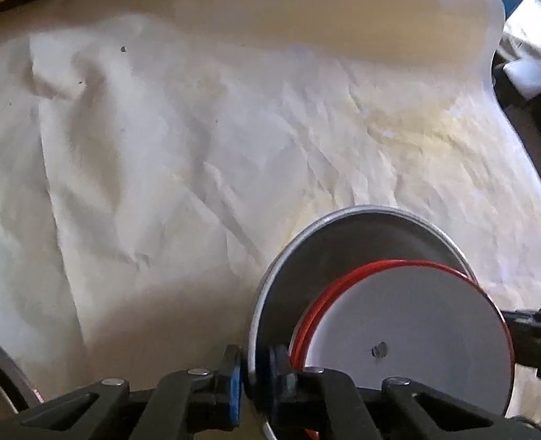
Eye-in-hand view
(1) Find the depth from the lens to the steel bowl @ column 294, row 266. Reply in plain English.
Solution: Looks like 145mm.
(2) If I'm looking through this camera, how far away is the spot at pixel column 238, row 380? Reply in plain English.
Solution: Estimated at 113mm.
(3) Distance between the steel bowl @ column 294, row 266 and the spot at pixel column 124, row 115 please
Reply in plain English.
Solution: Roughly 133mm in a straight line.
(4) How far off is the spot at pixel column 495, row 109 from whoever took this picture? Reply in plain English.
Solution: It's about 300mm away.
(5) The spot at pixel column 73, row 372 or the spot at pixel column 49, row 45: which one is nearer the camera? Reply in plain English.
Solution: Looks like the spot at pixel column 73, row 372.
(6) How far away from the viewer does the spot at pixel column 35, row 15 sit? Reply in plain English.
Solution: The depth is 198mm.
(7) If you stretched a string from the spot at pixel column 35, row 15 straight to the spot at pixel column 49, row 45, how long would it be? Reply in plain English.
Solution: About 29mm, straight-line.
